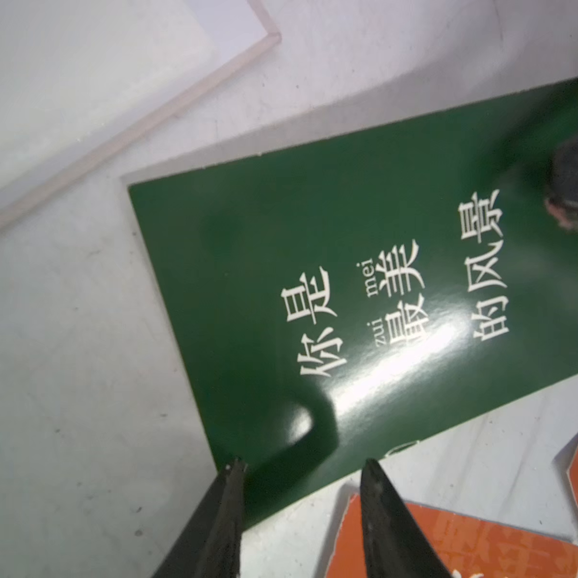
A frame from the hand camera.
Along the gripper frame's vertical axis, how far is the green card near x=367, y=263 from where the gripper points?
A) down 1.9 in B) up 1.9 in

B)

Please say if the green card is on the left or right of the tool.
A) right B) left

A)

The green card — depth?
A) 4.1 in B) 1.9 in C) 0.9 in

A)

